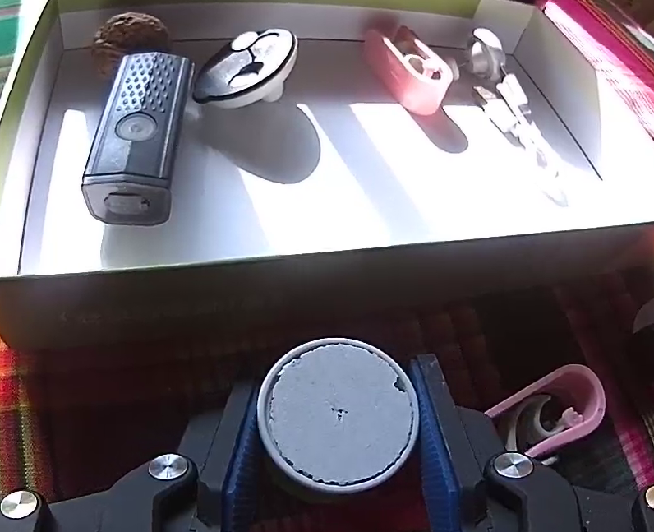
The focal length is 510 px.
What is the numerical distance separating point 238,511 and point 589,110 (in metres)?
0.224

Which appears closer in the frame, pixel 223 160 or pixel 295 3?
pixel 223 160

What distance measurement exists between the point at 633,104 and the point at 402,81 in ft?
0.590

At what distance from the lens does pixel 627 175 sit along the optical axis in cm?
19.3

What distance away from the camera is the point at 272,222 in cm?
16.1

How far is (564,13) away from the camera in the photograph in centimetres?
33.0

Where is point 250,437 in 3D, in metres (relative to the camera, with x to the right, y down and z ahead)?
(-0.015, 0.034, 0.094)

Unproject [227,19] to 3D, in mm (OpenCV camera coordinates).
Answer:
(-44, -109, 203)

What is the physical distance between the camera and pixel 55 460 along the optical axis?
0.361ft

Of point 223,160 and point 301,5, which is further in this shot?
point 301,5

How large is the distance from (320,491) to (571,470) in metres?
0.089

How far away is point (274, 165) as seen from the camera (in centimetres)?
17.5

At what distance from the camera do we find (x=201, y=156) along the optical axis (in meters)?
0.171

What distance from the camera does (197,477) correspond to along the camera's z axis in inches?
3.11

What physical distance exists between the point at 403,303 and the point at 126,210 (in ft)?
0.282

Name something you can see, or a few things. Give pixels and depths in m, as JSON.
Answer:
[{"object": "round disc", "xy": [336, 415], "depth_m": 0.100}, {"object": "box", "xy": [322, 294], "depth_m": 0.130}]

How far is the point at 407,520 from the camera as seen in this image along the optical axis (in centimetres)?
12.0
